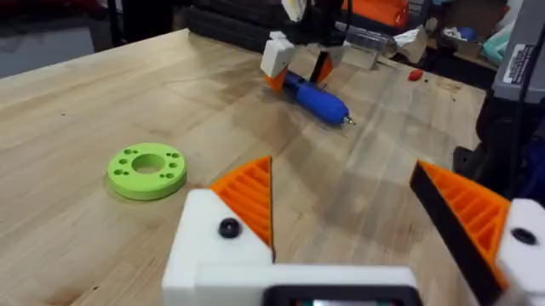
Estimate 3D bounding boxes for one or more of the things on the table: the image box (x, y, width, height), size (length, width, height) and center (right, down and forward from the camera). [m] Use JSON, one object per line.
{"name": "green plastic ring", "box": [107, 143, 79, 58], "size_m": [0.084, 0.082, 0.021], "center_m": [-0.150, 0.024, 0.373]}

